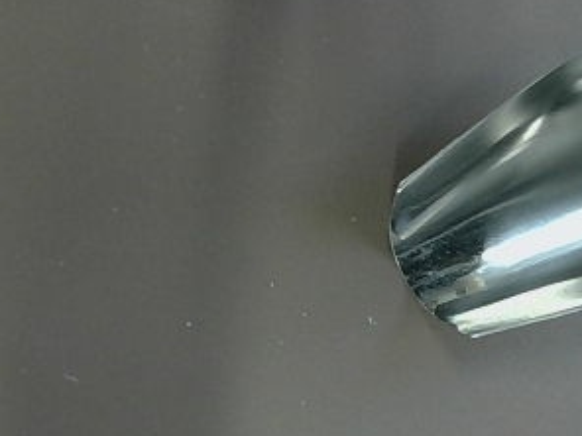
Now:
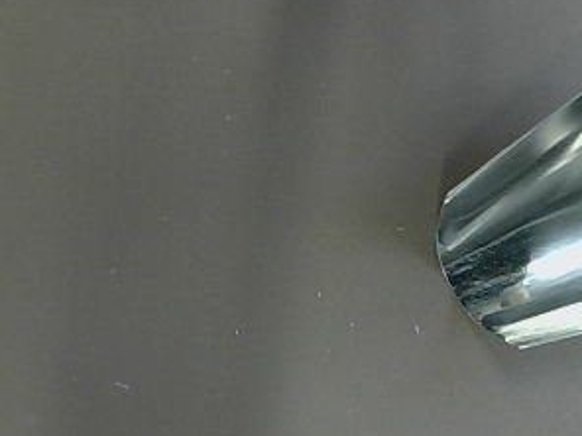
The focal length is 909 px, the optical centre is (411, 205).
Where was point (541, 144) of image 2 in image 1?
[494, 133]
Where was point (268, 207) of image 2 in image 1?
[220, 197]
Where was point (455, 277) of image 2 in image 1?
[408, 267]
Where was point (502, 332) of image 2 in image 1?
[455, 321]
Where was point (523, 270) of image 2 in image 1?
[477, 259]
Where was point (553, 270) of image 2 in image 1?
[507, 258]
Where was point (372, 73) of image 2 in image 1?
[325, 63]
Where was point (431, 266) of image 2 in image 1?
[384, 255]
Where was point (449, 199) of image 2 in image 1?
[402, 188]
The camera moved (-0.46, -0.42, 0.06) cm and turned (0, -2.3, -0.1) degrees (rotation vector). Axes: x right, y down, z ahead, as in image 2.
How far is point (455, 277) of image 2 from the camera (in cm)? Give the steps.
Same point in image 1: (408, 267)
Lens distortion: small
Corrected for the turn = (408, 267) rotated by (0, 2.3, 0.1) degrees = (444, 267)
Disparity in x = 444 − 455 = -11 px
Pixels from centre = 444 − 411 = 33 px
Depth = (focal length × move right − pixels from centre × move ahead) / disparity = (909 × (-0.46) − 33 × 0.06) / (-11) = (-418.14 − 1.98) / (-11) = -420.12 / (-11) = 38.2 cm
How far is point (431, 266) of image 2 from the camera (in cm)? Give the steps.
Same point in image 1: (384, 255)
Lens distortion: small
Corrected for the turn = (384, 255) rotated by (0, 2.3, 0.1) degrees = (420, 255)
Disparity in x = 420 − 431 = -11 px
Pixels from centre = 420 − 411 = 9 px
Depth = (focal length × move right − pixels from centre × move ahead) / disparity = (909 × (-0.46) − 9 × 0.06) / (-11) = (-418.14 − 0.54) / (-11) = -418.68 / (-11) = 38.1 cm
